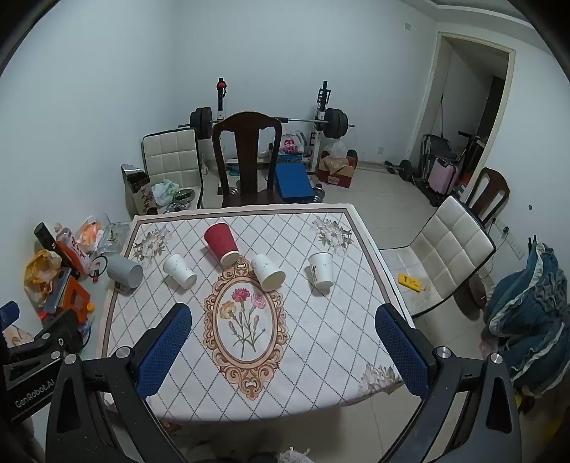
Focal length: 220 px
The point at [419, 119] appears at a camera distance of 2.28 meters.
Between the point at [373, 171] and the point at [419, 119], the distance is 1.08 meters.
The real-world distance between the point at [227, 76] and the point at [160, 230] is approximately 1.88 meters.
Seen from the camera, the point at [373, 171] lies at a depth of 2.76 meters.
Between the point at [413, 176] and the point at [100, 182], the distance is 3.42 meters.
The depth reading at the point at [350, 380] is 0.44 meters.
